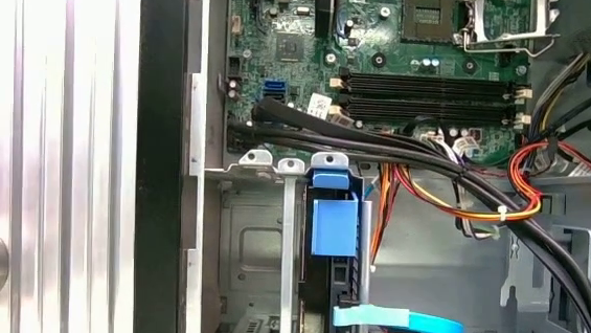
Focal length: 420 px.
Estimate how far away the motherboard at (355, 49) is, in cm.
34.2
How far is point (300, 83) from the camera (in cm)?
32.9
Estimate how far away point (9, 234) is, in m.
0.336
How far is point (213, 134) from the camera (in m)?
0.292
